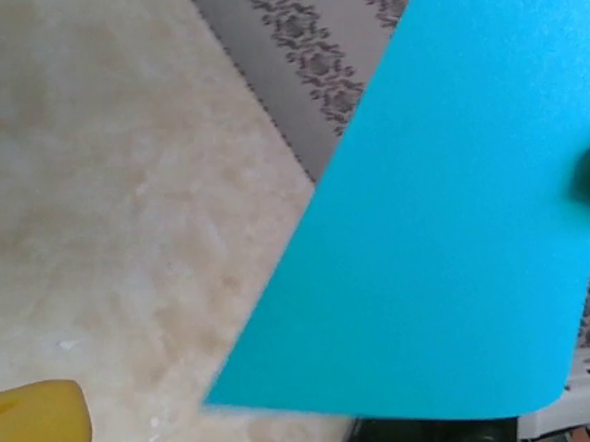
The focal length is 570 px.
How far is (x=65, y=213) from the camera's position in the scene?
1.270 feet

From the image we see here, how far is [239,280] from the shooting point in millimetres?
506

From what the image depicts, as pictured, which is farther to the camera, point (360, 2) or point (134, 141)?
point (360, 2)

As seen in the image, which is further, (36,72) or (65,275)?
(36,72)

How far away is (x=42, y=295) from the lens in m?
0.343

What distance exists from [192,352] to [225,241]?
125mm

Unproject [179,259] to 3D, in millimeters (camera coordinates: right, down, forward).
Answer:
(-90, 30, 455)

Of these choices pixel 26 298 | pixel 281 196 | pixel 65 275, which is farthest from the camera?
pixel 281 196

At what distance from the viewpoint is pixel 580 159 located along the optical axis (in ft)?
0.564

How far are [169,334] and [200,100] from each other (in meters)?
0.287

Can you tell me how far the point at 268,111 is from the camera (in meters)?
0.804

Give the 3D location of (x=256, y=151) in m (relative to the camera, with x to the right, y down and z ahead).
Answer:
(-0.042, -0.079, 0.653)

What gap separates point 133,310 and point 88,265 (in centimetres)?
4.2

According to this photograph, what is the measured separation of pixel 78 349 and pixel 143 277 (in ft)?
0.266

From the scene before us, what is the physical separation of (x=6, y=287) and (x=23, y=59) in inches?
7.32

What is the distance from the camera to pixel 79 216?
0.396m

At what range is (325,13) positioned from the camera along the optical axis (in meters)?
0.737

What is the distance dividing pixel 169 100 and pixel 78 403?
1.607ft

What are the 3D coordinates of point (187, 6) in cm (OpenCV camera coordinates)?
(-12.9, -26.1, 69.4)

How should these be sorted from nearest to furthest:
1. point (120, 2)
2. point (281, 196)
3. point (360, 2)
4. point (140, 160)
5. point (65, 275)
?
point (65, 275), point (140, 160), point (120, 2), point (281, 196), point (360, 2)

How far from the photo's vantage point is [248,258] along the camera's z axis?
0.533m

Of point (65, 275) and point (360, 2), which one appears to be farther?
point (360, 2)

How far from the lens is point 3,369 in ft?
1.003
